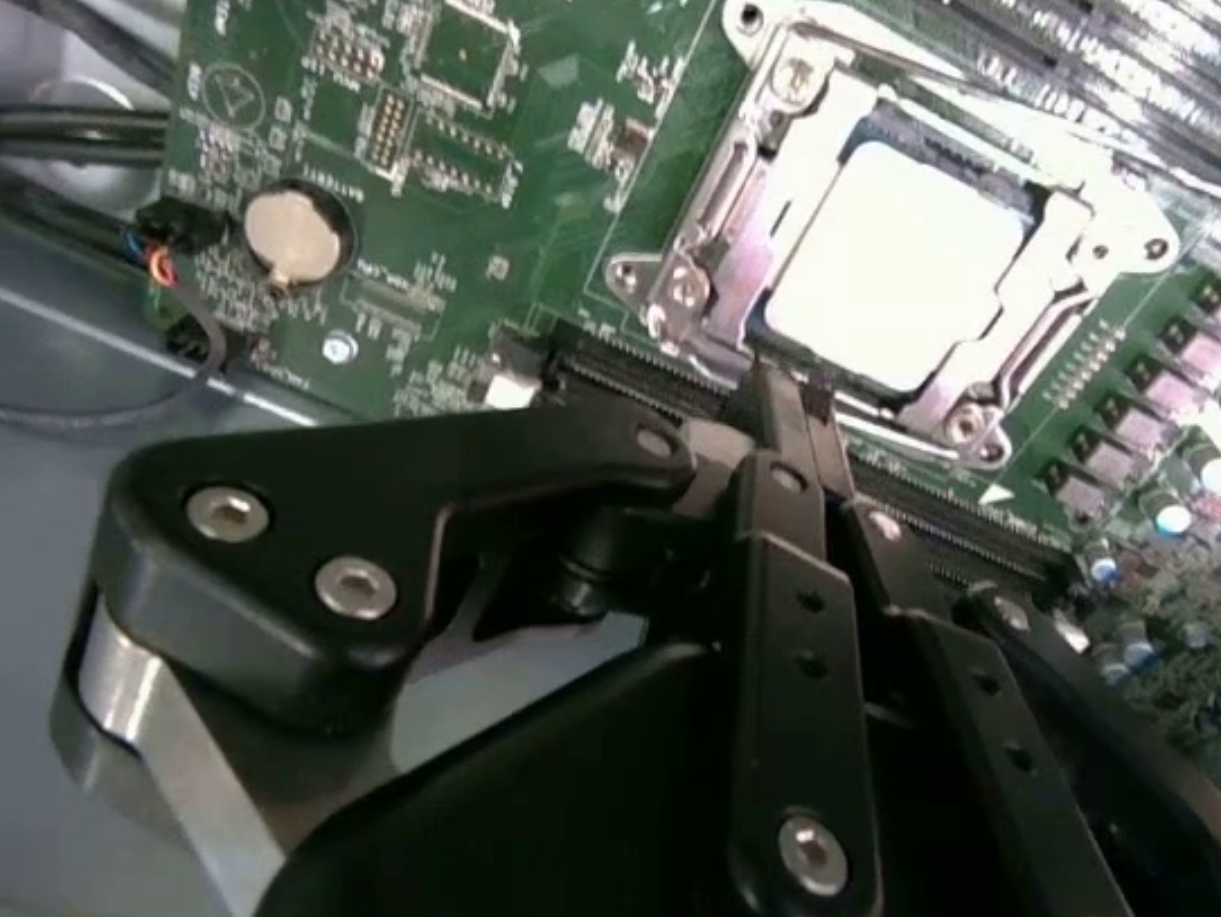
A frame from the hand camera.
Estimate the cpu's real width, not how big it looks in the image.
approximately 4.4 centimeters
camera to the cpu distance pls
approximately 17.9 centimeters
